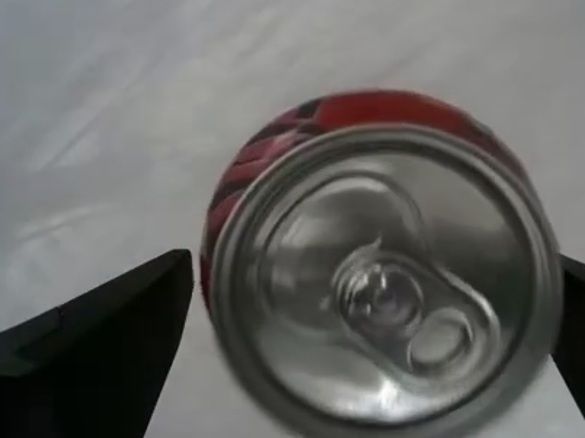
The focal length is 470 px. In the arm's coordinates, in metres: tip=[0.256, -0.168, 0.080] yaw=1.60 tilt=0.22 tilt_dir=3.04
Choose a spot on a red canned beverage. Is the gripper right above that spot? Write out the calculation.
Red canned beverage: pixel (380, 277)
Going straight down, the gripper lands at: (356, 269)
Gap right in the picture ~ 0.000 m
Gap up in the picture ~ 0.008 m
Picture right, in the arm's axes = (cos(yaw), sin(yaw)) = (cos(1.60), sin(1.60)) = (-0.029, 1.000)
Picture up, in the arm's axes = (-sin(yaw), cos(yaw)) = (-1.000, -0.029)
Move = gap right * picture right + gap up * picture up = 0.000 * (-0.029, 1.000) + 0.008 * (-1.000, -0.029) = (-0.008, 0.000) m
Target = tip + move = (0.256, -0.168) + (-0.008, 0.000) = (0.248, -0.168) m
Distance to move = sqrt((-0.008)**2 + 0.000**2) = 0.008 m
Lined up (within 0.02 m)? 0.008 < 0.02, so yes
